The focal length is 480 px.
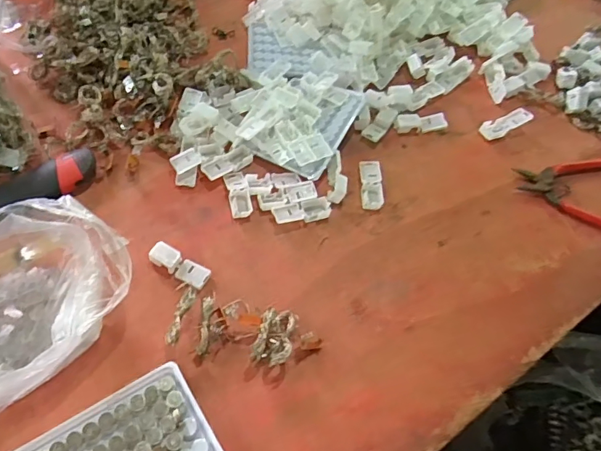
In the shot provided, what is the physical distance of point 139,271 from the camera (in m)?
0.405

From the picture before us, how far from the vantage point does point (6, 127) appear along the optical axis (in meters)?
0.417

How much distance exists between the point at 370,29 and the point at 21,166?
0.428 meters

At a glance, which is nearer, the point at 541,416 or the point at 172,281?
the point at 172,281

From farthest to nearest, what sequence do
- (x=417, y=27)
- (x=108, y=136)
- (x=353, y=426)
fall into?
1. (x=417, y=27)
2. (x=108, y=136)
3. (x=353, y=426)

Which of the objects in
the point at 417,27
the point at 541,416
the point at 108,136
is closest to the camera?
the point at 108,136

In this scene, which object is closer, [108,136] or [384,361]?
[384,361]

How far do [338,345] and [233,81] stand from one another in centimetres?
30.9

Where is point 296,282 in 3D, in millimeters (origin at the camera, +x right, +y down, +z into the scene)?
(-6, 49, 423)

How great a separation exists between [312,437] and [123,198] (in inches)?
10.50

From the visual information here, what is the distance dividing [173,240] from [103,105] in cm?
17.9

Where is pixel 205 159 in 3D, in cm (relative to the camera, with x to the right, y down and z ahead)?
(-9.6, -6.6, 47.1)

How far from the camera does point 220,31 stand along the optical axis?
0.588 metres

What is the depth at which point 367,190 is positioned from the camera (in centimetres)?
49.1

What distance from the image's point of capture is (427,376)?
40.3 cm

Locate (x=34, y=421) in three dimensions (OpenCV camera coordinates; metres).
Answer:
(-0.192, 0.141, 0.325)

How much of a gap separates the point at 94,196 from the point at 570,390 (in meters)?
0.716

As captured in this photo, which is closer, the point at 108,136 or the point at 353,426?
the point at 353,426

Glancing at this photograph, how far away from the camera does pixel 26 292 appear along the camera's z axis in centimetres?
36.9

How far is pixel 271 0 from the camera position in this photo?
620 millimetres

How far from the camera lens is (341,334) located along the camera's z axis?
1.319ft

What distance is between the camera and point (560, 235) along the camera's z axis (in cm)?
50.6

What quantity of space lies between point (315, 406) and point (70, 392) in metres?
0.183
